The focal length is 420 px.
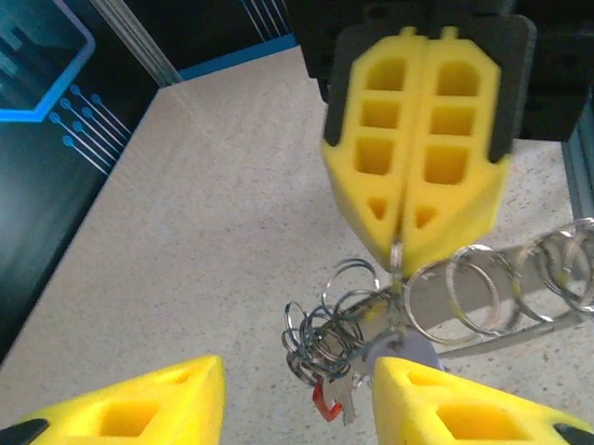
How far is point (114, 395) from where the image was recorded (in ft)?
0.23

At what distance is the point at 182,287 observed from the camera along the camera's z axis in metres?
0.52

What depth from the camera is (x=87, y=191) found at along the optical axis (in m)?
0.76

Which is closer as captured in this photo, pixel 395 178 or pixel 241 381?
pixel 395 178

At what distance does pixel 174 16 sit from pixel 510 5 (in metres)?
0.85

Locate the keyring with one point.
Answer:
(457,306)

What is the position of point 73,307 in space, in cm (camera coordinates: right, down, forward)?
(-32.0, 12.1, 59.3)

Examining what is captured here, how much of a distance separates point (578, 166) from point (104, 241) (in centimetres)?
62.9

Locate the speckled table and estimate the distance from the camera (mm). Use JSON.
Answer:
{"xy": [218, 203], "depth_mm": 587}

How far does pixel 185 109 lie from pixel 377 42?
2.399 ft

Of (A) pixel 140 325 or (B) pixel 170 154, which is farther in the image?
(B) pixel 170 154

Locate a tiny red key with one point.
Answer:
[320, 402]

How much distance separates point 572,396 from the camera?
0.29 meters

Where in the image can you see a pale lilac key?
[409,348]

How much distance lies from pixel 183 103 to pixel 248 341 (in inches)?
21.67

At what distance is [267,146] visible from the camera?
613 mm

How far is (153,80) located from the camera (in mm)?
920

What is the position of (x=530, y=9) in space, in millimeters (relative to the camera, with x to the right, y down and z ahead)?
(72, -66, 129)

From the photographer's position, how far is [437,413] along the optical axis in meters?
0.07

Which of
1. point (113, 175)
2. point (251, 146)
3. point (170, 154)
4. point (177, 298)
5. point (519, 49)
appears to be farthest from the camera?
point (113, 175)

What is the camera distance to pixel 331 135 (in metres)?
0.12
